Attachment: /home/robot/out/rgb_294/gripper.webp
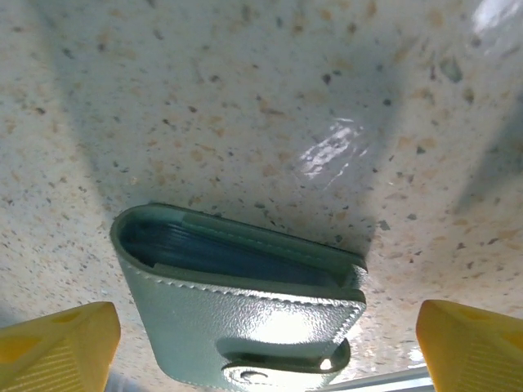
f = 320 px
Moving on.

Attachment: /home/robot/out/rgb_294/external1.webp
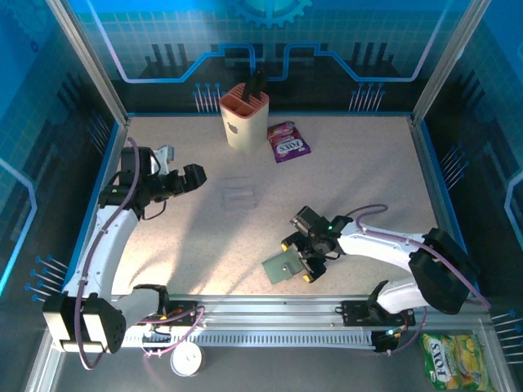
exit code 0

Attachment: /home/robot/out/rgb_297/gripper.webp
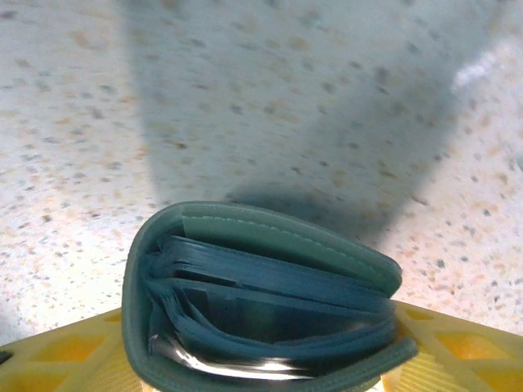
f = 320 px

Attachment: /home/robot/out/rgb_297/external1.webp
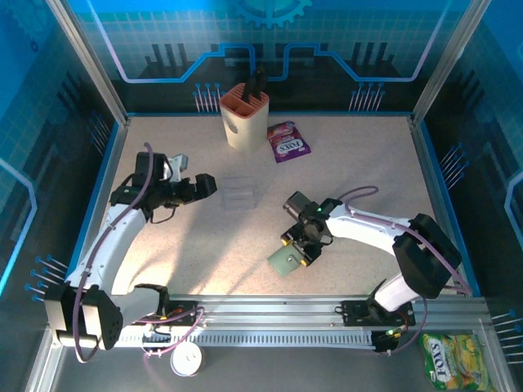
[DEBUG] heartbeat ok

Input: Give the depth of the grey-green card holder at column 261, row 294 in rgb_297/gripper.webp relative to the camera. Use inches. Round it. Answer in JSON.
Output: {"value_in": 3}
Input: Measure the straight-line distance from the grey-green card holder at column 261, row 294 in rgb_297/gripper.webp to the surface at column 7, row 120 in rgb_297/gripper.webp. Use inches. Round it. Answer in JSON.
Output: {"value_in": 4}
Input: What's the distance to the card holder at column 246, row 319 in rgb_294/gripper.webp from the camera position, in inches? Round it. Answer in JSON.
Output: {"value_in": 4}
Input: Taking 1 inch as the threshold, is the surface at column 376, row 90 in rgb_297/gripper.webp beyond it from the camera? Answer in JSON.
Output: {"value": true}
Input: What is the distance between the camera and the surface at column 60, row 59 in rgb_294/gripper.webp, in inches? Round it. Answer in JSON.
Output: {"value_in": 3}
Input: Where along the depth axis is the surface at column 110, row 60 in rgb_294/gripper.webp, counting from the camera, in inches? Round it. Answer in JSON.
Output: {"value_in": 3}
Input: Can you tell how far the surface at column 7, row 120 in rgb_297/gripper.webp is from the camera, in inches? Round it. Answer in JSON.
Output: {"value_in": 4}
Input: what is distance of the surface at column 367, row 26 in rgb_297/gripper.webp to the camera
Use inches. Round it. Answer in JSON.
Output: {"value_in": 3}
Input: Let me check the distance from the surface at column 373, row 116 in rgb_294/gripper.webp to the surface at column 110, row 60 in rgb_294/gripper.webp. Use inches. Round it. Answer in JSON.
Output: {"value_in": 2}
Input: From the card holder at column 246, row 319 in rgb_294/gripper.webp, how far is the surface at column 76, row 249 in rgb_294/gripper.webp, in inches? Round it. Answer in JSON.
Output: {"value_in": 3}
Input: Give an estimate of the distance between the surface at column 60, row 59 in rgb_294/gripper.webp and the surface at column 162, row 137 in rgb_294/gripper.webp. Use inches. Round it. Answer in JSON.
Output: {"value_in": 1}
